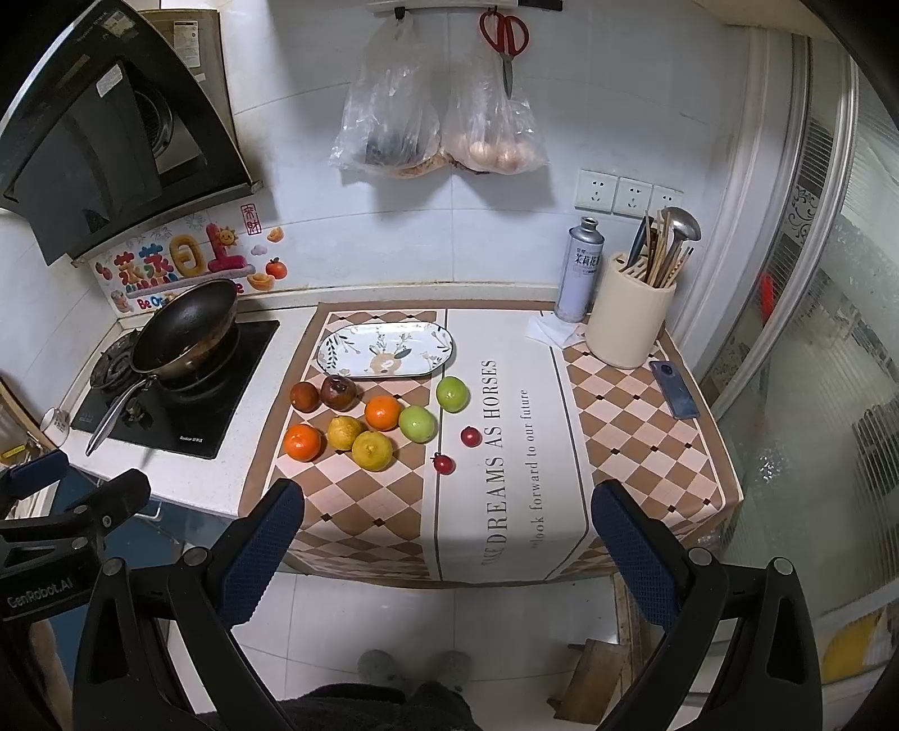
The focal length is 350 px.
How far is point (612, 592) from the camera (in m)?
1.004
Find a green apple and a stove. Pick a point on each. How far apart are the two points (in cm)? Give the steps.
Green apple: at (416, 422), depth ~ 54.9 cm
Stove: at (185, 415), depth ~ 60.2 cm
Gap in the image plane ~ 52.5 cm
Depth gap = 60.2 - 54.9 = 5.3 cm
Straight-line distance = sqrt(gap in the image plane**2 + depth gap**2) = sqrt(52.5**2 + 5.3**2) = 52.8 cm
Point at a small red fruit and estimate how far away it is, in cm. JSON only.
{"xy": [470, 435], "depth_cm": 55.7}
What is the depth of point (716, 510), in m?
0.452
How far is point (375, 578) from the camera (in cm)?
67.2
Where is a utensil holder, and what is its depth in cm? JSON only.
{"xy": [625, 321], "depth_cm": 59.7}
